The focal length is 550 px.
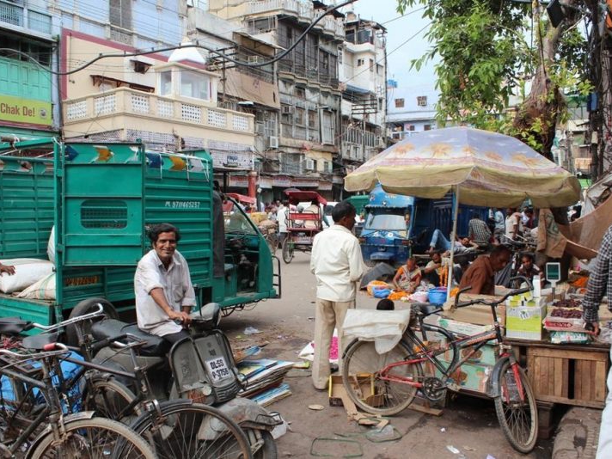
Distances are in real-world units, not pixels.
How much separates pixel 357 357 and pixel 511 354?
126 cm

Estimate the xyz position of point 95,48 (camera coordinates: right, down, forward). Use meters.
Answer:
(-7.98, -6.87, 20.76)

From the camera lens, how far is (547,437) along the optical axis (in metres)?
4.30

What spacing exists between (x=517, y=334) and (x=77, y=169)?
4199 millimetres

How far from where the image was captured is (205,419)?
3.10 meters

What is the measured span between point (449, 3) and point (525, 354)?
604 centimetres

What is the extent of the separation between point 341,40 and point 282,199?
548 inches

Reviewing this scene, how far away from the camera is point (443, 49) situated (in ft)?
26.7

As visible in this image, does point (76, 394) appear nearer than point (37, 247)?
Yes

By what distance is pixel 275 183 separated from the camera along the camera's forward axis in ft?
109

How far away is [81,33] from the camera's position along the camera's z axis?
67.7ft

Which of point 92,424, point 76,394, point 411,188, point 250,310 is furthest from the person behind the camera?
point 250,310

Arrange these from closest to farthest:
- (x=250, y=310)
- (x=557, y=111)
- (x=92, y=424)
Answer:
(x=92, y=424) → (x=557, y=111) → (x=250, y=310)

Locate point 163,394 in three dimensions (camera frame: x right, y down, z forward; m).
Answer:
(-1.05, 1.22, 4.03)

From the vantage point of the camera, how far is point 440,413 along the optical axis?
4.73 m

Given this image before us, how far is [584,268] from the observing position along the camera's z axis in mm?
8005

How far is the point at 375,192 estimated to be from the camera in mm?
15044

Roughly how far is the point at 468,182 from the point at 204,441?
137 inches

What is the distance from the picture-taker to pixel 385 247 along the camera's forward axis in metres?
13.8

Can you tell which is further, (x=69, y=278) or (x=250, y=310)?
(x=250, y=310)

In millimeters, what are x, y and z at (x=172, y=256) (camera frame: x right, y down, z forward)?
(-1058, 214, 4342)

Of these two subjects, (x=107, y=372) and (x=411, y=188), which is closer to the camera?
(x=107, y=372)

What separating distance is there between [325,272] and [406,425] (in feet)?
4.94
